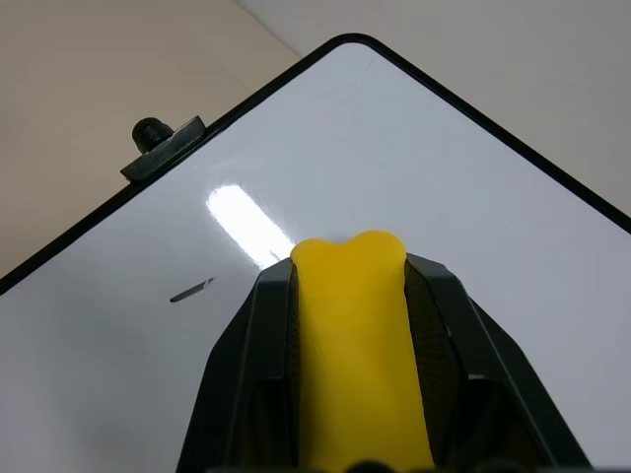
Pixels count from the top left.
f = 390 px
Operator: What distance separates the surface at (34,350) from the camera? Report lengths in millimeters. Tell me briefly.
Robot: The distance between the lens and the surface at (34,350) is 122 millimeters.
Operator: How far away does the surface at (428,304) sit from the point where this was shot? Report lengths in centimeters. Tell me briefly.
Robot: From the lens, the surface at (428,304) is about 7.9 centimeters away.
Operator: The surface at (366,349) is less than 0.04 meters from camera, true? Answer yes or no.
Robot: no
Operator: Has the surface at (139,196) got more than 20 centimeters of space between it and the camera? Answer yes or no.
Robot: no
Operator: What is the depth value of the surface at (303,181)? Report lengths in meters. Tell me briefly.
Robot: The distance between the lens and the surface at (303,181) is 0.141 meters.
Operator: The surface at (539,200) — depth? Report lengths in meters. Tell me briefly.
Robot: In this image, the depth of the surface at (539,200) is roughly 0.134 meters.
